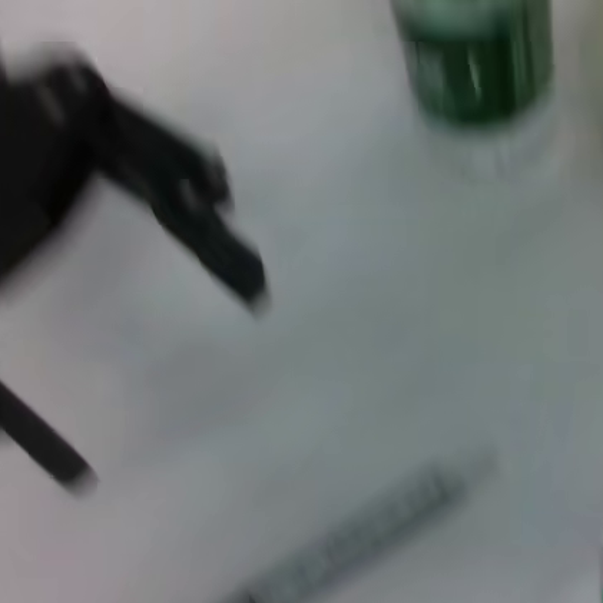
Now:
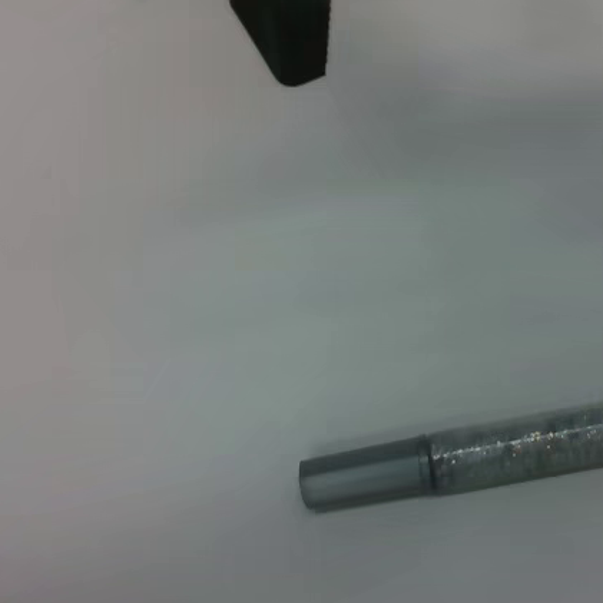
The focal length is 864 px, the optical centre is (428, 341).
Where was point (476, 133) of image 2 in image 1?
[227, 362]
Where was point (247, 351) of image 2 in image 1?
[110, 582]
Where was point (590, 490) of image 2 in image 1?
[370, 588]
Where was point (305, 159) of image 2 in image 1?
[110, 423]
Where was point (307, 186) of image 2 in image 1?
[117, 443]
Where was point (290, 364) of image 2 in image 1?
[144, 580]
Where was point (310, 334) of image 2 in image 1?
[151, 552]
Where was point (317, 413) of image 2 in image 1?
out of view
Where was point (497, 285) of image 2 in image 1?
[272, 468]
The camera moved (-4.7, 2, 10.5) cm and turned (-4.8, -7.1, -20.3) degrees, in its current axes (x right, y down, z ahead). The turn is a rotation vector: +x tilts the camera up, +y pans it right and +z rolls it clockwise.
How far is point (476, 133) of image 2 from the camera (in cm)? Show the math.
In image 1: (227, 362)
Lens distortion: small
Without the rotation = (227, 362) rotated by (4.8, 7.1, 20.3) degrees = (352, 240)
Disparity in x = 352 - 476 = -124 px
Pixels from centre = 352 - 428 = -76 px
Depth = (focal length · move right - pixels from centre · move ahead) / disparity = (864 · (-4.7) - (-76) · 10.5) / (-124) = (-4060.8 - (-798)) / (-124) = -3262.8 / (-124) = 26.3 cm
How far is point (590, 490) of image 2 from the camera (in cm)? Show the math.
In image 1: (370, 588)
Lens distortion: small
Without the rotation = (370, 588) rotated by (4.8, 7.1, 20.3) degrees = (408, 496)
Disparity in x = 408 - 590 = -182 px
Pixels from centre = 408 - 428 = -20 px
Depth = (focal length · move right - pixels from centre · move ahead) / disparity = (864 · (-4.7) - (-20) · 10.5) / (-182) = (-4060.8 - (-210)) / (-182) = -3850.8 / (-182) = 21.2 cm
